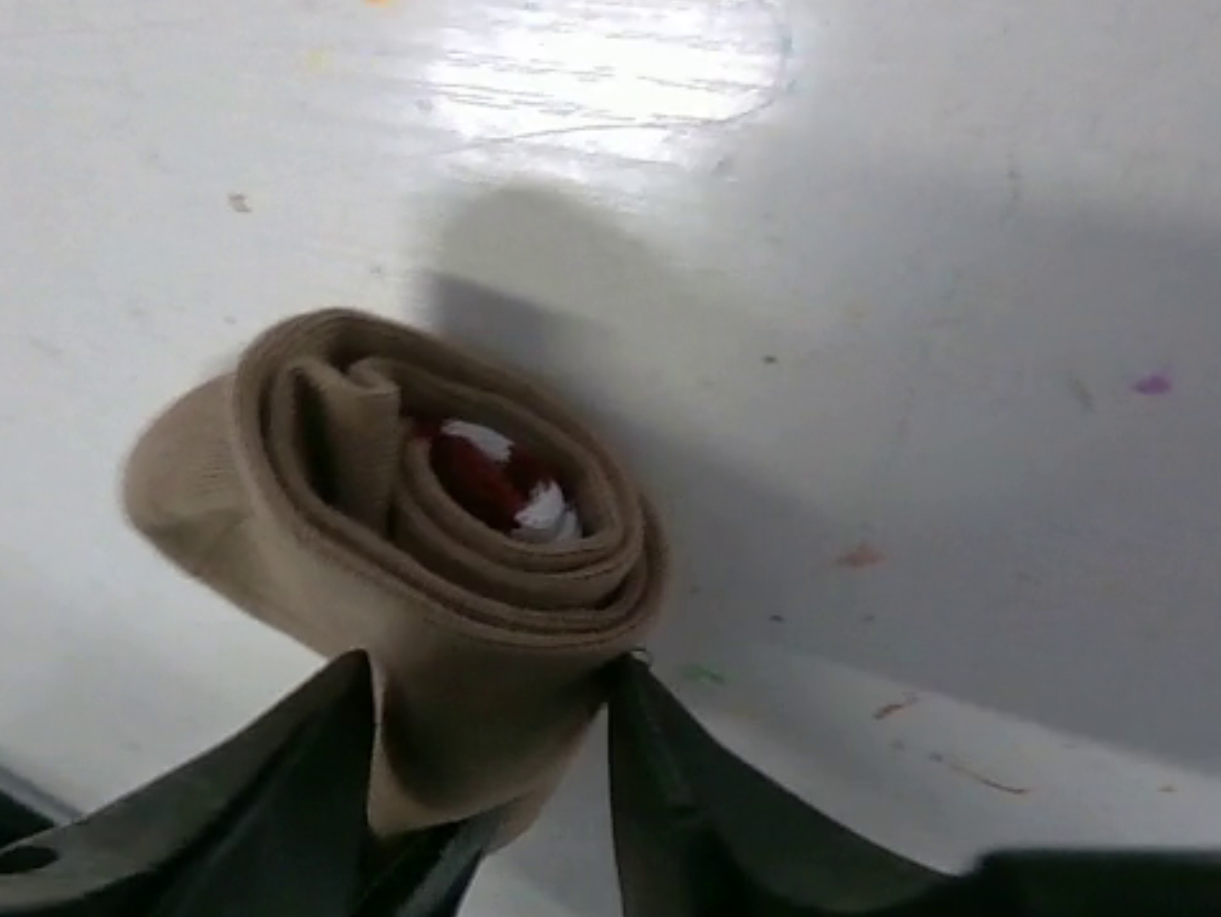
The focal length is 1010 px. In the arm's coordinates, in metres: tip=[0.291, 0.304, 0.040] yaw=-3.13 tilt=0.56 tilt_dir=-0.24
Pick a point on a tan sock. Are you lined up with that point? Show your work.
Tan sock: at (402, 519)
Going straight down, the gripper lands at: (572, 576)
Offset right in the picture ~ -0.007 m
Offset up in the picture ~ 0.034 m
Picture right, in the arm's axes = (cos(yaw), sin(yaw)) = (cos(-3.13), sin(-3.13)) = (-1.000, -0.012)
Picture up, in the arm's axes = (-sin(yaw), cos(yaw)) = (0.012, -1.000)
Move = offset right * picture right + offset up * picture up = -0.007 * (-1.000, -0.012) + 0.034 * (0.012, -1.000) = (0.007, -0.034) m
Goal = tip + move = (0.291, 0.304) + (0.007, -0.034) = (0.298, 0.270) m
Distance to move = sqrt(0.007**2 + (-0.034)**2) = 0.035 m
Lined up (within 0.02 m)? 0.035 >= 0.02, so no
